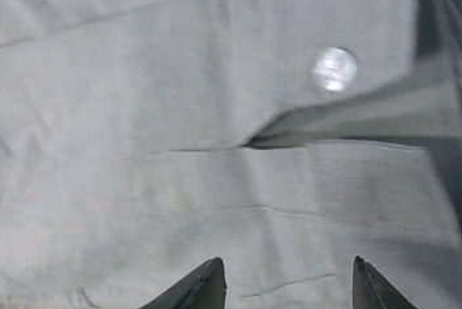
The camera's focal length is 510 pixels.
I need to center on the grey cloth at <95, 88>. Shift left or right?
left
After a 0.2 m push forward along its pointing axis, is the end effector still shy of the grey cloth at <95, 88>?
no
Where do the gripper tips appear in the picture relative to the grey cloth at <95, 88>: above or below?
below
